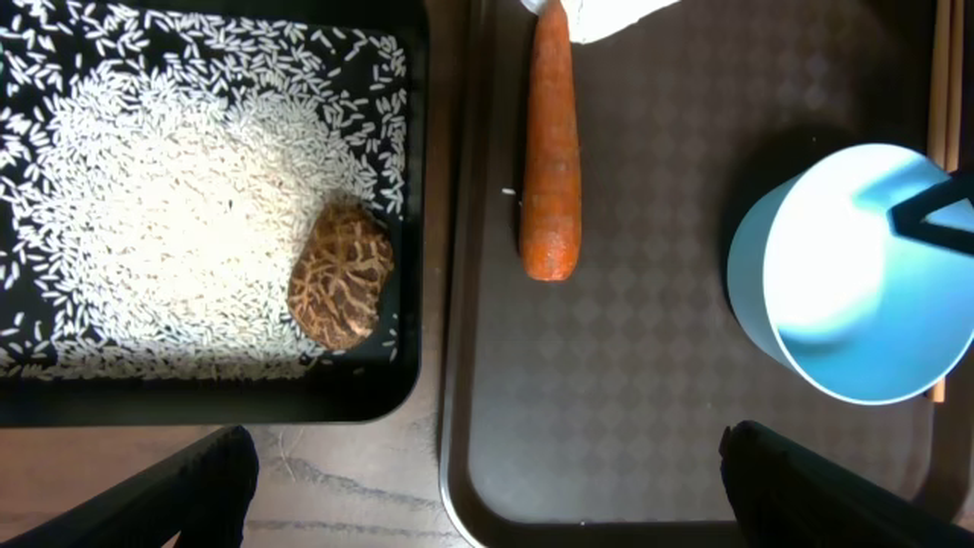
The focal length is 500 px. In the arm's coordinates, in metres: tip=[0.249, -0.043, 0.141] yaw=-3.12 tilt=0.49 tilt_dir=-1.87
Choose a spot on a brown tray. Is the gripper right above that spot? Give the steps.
Brown tray: pixel (606, 366)
Spot straight below the gripper: (437, 345)
Gap right in the image ≈ 0.087 m
Gap up in the image ≈ -0.012 m
Image right, in the arm's axes = (cos(yaw), sin(yaw)) = (cos(-3.12), sin(-3.12)) = (-1.000, -0.022)
Image up, in the arm's axes = (-sin(yaw), cos(yaw)) = (0.022, -1.000)
Move = gap right * image right + gap up * image up = 0.087 * (-1.000, -0.022) + (-0.012) * (0.022, -1.000) = (-0.087, 0.010) m
New position = tip + move = (0.249, -0.043) + (-0.087, 0.010) = (0.162, -0.033) m
Length of the move = sqrt((-0.087)^2 + 0.010^2) = 0.088 m
Lined up (within 0.02 m)? 0.088 >= 0.02, so no
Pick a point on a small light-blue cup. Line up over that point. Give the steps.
Small light-blue cup: pixel (854, 296)
Spot straight below the gripper: (437, 345)
Gap right in the image ≈ 0.233 m
Gap up in the image ≈ 0.024 m
Image right, in the arm's axes = (cos(yaw), sin(yaw)) = (cos(-3.12), sin(-3.12)) = (-1.000, -0.022)
Image up, in the arm's axes = (-sin(yaw), cos(yaw)) = (0.022, -1.000)
Move = gap right * image right + gap up * image up = 0.233 * (-1.000, -0.022) + 0.024 * (0.022, -1.000) = (-0.232, -0.029) m
New position = tip + move = (0.249, -0.043) + (-0.232, -0.029) = (0.017, -0.072) m
Length of the move = sqrt((-0.232)^2 + (-0.029)^2) = 0.234 m
Lined up before moving (within 0.02 m)? 0.234 >= 0.02, so no
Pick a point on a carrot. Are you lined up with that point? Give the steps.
Carrot: pixel (553, 169)
Spot straight below the gripper: (437, 345)
Gap right in the image ≈ 0.049 m
Gap up in the image ≈ 0.082 m
Image right, in the arm's axes = (cos(yaw), sin(yaw)) = (cos(-3.12), sin(-3.12)) = (-1.000, -0.022)
Image up, in the arm's axes = (-sin(yaw), cos(yaw)) = (0.022, -1.000)
Move = gap right * image right + gap up * image up = 0.049 * (-1.000, -0.022) + 0.082 * (0.022, -1.000) = (-0.047, -0.083) m
New position = tip + move = (0.249, -0.043) + (-0.047, -0.083) = (0.202, -0.126) m
Length of the move = sqrt((-0.047)^2 + (-0.083)^2) = 0.095 m
Lined up (within 0.02 m)? 0.095 >= 0.02, so no
